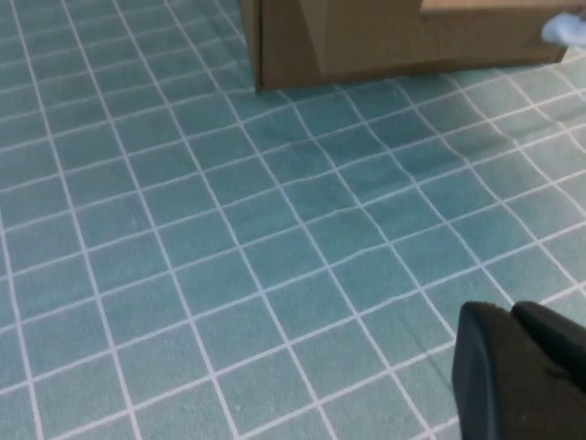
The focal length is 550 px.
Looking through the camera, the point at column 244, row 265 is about 13.5 in away.
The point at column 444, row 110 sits 17.1 in from the camera.
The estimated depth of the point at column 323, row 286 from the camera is 13.1 in.
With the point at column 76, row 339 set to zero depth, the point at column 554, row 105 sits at 5.1 in.
